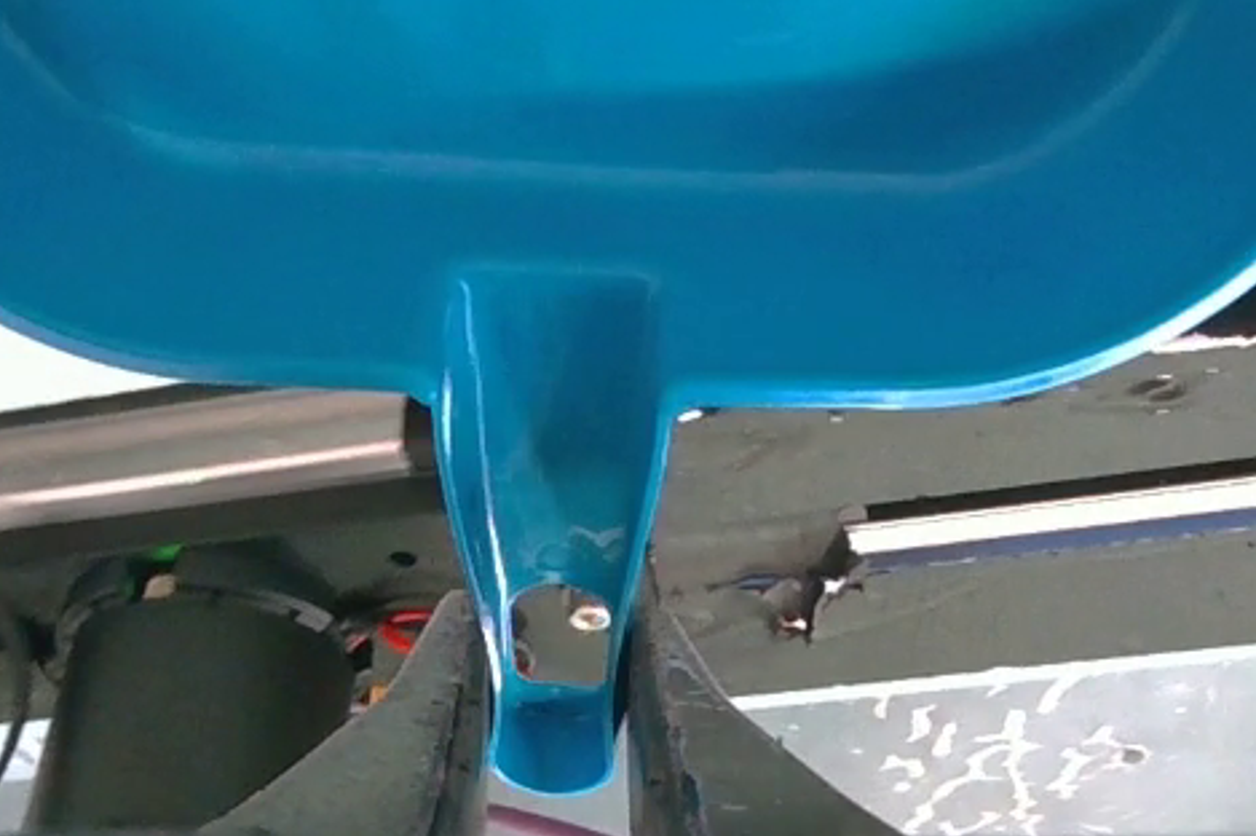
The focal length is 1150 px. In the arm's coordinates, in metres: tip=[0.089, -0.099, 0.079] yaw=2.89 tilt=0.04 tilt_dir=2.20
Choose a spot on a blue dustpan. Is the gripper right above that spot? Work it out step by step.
Blue dustpan: pixel (577, 140)
Going straight down, the gripper lands at: (564, 264)
Error right in the picture ~ 0.001 m
Error up in the picture ~ 0.055 m
Picture right, in the arm's axes = (cos(yaw), sin(yaw)) = (cos(2.89), sin(2.89)) = (-0.969, 0.249)
Picture up, in the arm's axes = (-sin(yaw), cos(yaw)) = (-0.249, -0.969)
Move = error right * picture right + error up * picture up = 0.001 * (-0.969, 0.249) + 0.055 * (-0.249, -0.969) = (-0.015, -0.053) m
Target = tip + move = (0.089, -0.099) + (-0.015, -0.053) = (0.074, -0.152) m
Length of the move = sqrt((-0.015)**2 + (-0.053)**2) = 0.055 m
Lined up (within 0.02 m)? 0.055 >= 0.02, so no
